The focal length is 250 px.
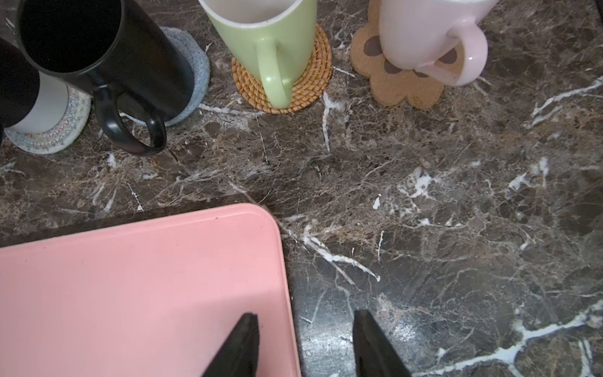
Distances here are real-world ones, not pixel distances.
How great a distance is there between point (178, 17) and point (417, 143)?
0.953ft

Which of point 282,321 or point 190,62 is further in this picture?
point 190,62

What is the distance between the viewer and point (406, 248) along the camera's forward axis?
24.6 centimetres

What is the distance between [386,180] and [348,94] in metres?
0.091

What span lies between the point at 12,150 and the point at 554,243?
567mm

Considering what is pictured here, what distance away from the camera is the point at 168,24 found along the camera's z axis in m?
0.282

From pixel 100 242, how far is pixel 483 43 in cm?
36.7

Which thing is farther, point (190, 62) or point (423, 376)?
point (190, 62)

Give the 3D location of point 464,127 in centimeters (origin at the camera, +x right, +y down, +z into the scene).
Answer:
(16.2, -5.7, 24.9)

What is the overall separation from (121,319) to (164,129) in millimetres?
183

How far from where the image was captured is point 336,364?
0.243 metres

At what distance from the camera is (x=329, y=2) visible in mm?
270

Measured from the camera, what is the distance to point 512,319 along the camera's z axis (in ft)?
0.768

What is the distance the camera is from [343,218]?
25.2 cm

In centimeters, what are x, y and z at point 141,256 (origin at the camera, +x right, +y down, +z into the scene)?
(-16.2, 6.4, 26.2)

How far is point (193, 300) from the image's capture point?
0.255 metres

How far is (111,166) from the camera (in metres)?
0.275

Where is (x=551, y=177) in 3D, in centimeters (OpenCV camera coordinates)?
(24.1, -1.1, 24.0)

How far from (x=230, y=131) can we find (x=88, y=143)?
15.9 centimetres

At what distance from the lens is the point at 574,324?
0.754 feet
